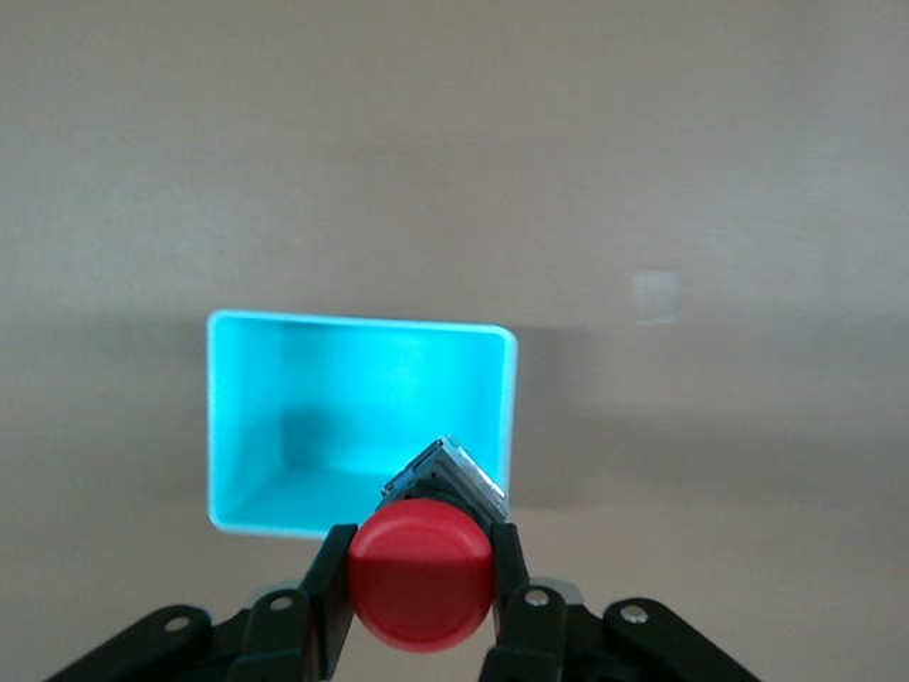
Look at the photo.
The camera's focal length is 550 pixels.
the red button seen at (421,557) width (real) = 1.4 inches
